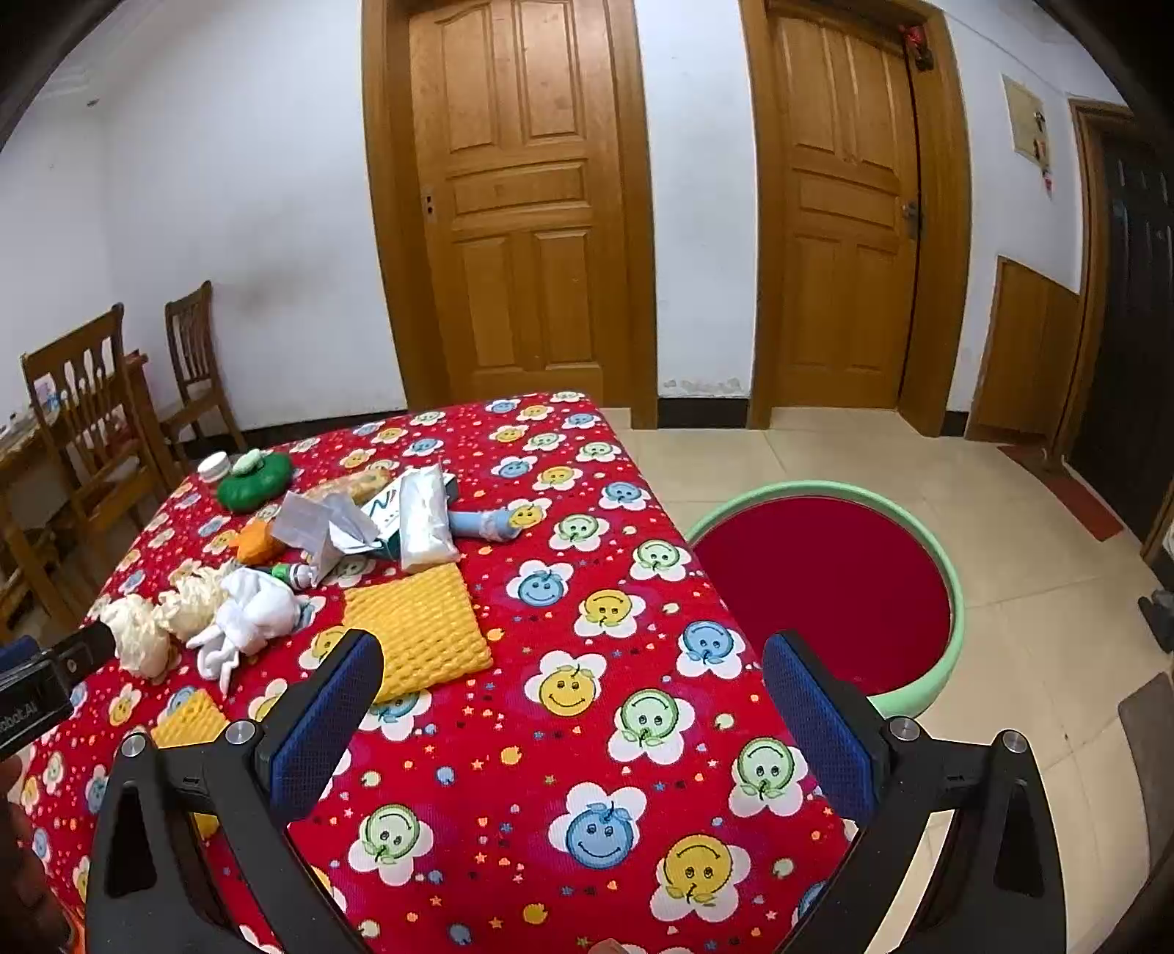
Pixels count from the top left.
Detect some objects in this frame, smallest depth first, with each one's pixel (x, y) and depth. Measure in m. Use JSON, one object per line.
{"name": "yellow knitted cloth", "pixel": [425, 627], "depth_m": 0.213}
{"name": "white cloth", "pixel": [257, 608], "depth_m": 0.217}
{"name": "crumpled white paper", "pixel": [332, 528], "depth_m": 0.256}
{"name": "white plastic packet", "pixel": [426, 540], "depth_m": 0.267}
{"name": "orange object", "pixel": [255, 544], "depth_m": 0.282}
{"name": "green round cushion", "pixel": [246, 493], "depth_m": 0.360}
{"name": "round red stool", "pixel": [846, 569], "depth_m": 0.379}
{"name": "wooden door", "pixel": [621, 397], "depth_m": 1.830}

